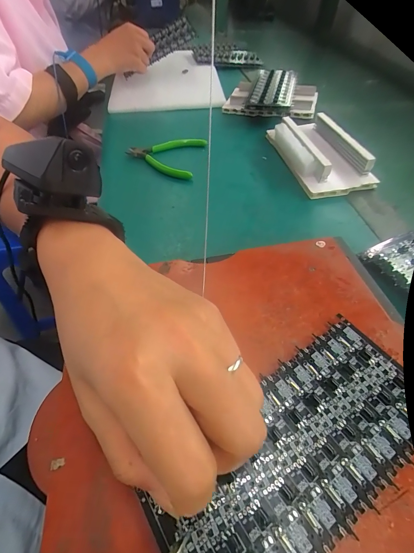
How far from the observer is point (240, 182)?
0.38 meters

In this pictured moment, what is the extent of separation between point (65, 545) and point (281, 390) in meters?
0.13

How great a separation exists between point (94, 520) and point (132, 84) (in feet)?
2.20

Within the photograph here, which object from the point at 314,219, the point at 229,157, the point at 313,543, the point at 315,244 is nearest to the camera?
the point at 313,543

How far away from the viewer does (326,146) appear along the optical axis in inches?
15.36

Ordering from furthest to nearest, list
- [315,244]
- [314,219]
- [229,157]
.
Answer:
1. [229,157]
2. [314,219]
3. [315,244]

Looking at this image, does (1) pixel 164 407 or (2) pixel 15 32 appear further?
(2) pixel 15 32

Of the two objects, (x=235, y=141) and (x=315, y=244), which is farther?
(x=235, y=141)

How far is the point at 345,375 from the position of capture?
6.87 inches

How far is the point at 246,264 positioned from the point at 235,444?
0.16m

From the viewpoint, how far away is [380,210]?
13.24 inches

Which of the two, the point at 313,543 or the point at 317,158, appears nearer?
the point at 313,543

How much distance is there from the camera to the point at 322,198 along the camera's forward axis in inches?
13.82

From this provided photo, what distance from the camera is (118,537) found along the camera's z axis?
134mm

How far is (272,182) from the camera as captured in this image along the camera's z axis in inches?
15.04

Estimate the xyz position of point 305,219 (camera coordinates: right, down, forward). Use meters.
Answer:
(0.117, -0.068, 0.337)

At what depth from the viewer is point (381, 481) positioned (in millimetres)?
141

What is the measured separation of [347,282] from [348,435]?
0.11m

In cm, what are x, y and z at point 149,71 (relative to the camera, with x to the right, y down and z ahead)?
(-11.6, -41.1, 56.6)

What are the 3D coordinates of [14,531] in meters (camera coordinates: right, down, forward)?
(-0.149, 0.196, 0.217)

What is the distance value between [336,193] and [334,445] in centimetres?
29.3

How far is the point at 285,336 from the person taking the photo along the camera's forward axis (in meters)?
0.20

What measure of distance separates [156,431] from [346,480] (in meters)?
0.11
